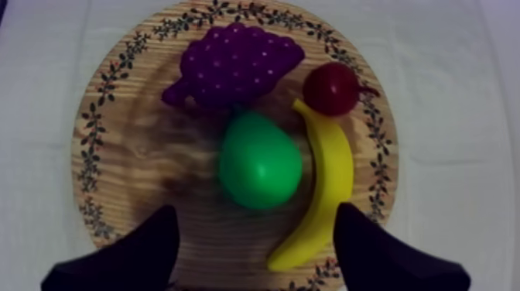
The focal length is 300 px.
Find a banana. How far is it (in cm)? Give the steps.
Position in the image: (309, 237)
Edge pixels: (303, 263), (327, 117)
Span in pixels = sqrt((327 - 303)^2 + (263 - 117)^2) = 148 px
Real span: about 12.5 cm
Distance from the camera = focal length * real span / span in pixels = 300 * 12.5 / 148 = 25.3 cm
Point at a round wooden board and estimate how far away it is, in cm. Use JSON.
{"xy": [147, 144], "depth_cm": 24.1}
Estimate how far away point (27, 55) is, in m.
0.22
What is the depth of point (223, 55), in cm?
21.8
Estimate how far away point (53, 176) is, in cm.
22.0
